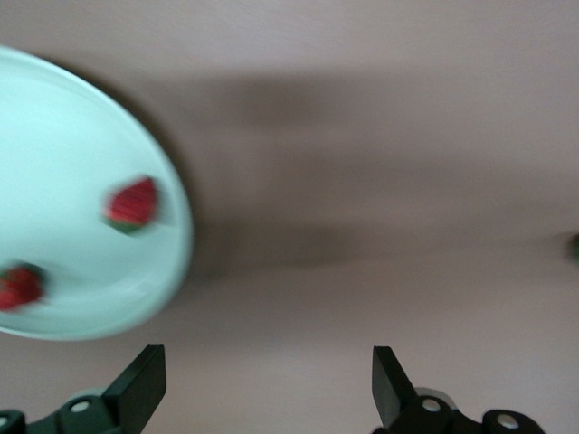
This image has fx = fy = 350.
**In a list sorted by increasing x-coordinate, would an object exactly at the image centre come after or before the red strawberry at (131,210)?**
after

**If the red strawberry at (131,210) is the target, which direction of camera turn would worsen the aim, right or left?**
right

